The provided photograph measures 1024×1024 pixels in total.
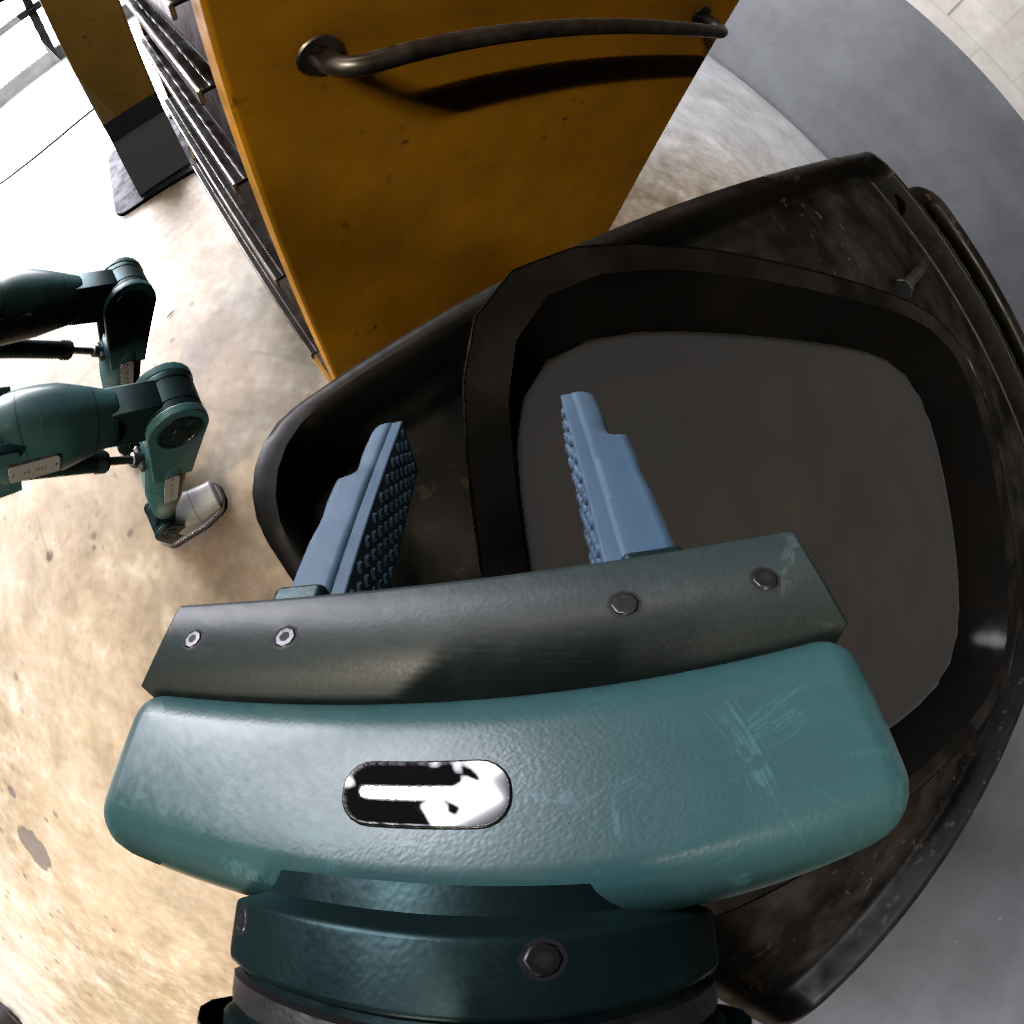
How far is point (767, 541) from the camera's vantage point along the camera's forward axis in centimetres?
6.4

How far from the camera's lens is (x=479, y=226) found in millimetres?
546

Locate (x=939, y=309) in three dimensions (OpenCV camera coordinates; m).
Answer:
(0.484, -0.229, 0.336)

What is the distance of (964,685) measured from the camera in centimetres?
21.3

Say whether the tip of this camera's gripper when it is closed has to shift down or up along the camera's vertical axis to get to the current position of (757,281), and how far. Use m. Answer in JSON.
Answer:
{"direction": "up", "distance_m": 0.088}

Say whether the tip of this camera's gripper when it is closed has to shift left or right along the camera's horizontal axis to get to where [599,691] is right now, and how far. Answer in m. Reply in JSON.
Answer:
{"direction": "right", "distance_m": 0.019}

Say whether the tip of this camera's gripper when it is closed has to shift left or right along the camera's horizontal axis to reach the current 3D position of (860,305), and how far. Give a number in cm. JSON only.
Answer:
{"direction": "right", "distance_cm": 21.9}

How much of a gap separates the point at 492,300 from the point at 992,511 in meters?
0.385

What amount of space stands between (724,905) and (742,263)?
29.9 centimetres

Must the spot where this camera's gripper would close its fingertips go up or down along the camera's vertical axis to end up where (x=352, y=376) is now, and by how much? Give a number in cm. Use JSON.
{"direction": "up", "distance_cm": 3.0}

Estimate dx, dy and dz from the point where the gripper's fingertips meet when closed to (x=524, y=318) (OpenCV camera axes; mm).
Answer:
(13, -45, 11)

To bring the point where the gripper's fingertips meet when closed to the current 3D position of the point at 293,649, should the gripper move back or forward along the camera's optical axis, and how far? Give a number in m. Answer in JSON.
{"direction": "back", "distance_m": 0.088}

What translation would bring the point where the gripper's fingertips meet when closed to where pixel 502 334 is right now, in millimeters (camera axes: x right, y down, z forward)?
(5, -38, 8)

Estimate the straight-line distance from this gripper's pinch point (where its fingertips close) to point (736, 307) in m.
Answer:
0.162

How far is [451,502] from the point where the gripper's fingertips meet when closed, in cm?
7.1

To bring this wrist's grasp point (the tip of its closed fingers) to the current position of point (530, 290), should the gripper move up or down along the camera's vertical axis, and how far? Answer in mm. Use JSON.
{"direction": "up", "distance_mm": 58}

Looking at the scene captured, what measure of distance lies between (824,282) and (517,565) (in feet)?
0.754

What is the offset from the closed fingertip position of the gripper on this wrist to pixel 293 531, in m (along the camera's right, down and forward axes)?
(-0.077, 0.033, 0.018)

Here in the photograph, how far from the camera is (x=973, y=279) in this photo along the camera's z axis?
1.120 ft

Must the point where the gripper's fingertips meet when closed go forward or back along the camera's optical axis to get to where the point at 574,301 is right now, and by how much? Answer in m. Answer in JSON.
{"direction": "forward", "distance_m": 0.029}
